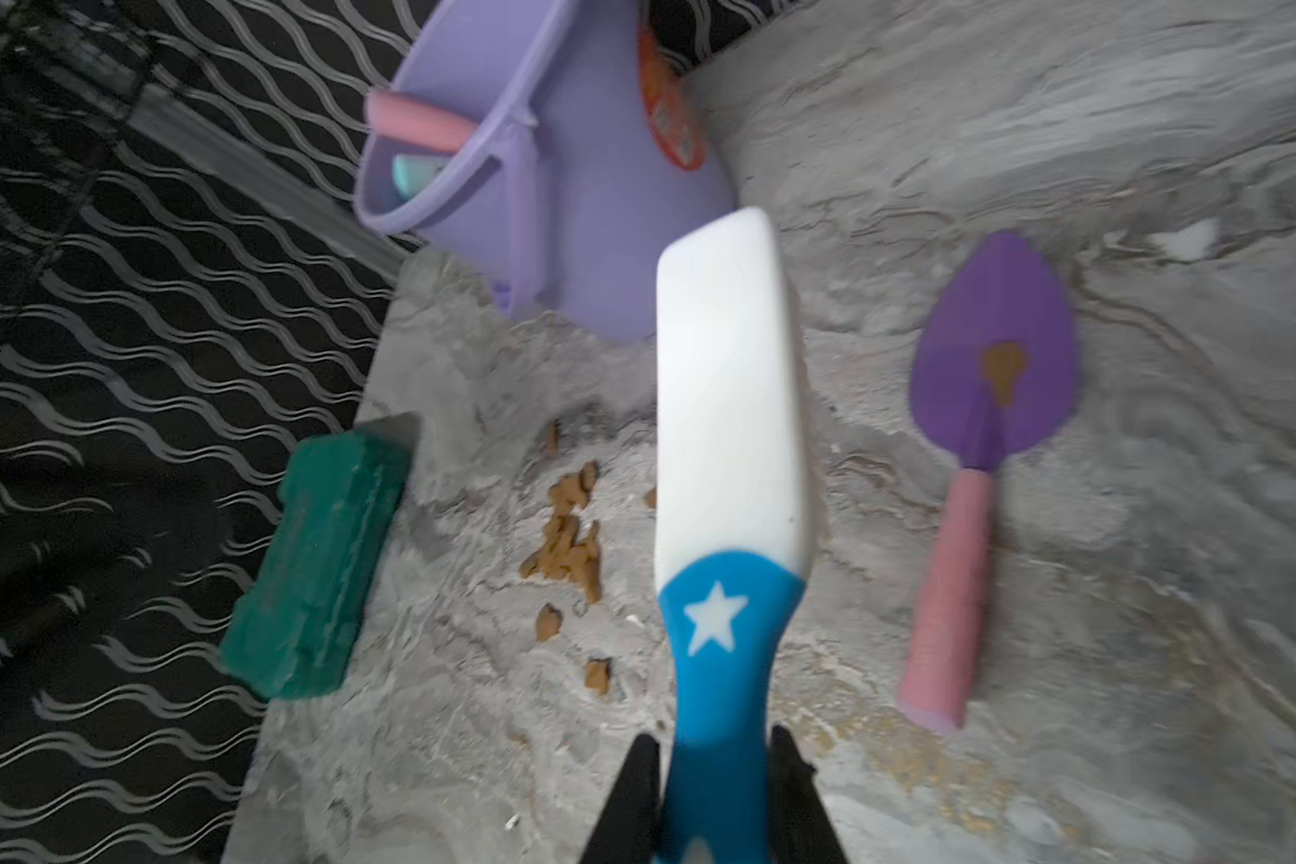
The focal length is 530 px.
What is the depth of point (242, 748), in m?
0.605
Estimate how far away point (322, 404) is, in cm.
71.9
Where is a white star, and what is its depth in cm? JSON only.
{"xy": [713, 614], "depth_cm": 9.3}
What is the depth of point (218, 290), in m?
0.643
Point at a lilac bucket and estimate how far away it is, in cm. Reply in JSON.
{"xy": [565, 195], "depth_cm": 27.7}
